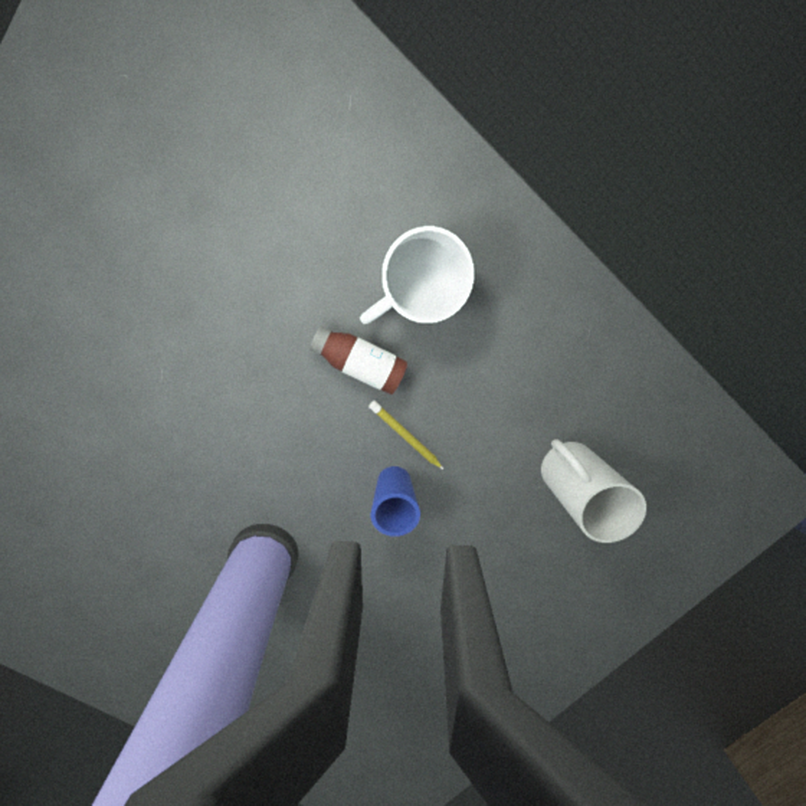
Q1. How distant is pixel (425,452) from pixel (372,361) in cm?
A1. About 14 cm

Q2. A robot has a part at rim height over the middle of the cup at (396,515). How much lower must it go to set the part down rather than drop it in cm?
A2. About 8 cm

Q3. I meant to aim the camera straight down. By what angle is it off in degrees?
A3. About 18°

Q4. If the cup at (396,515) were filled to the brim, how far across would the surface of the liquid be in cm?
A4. About 5 cm

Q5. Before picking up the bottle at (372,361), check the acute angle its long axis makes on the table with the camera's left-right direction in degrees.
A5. About 27°

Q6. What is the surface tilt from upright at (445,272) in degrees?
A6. About 90°

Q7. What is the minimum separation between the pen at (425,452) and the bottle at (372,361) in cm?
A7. About 2 cm

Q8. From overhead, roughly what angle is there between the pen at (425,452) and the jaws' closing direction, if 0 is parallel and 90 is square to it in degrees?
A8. About 43°

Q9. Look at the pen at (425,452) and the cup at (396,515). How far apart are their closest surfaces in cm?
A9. About 3 cm

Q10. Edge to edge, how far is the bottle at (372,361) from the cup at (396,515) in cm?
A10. About 10 cm

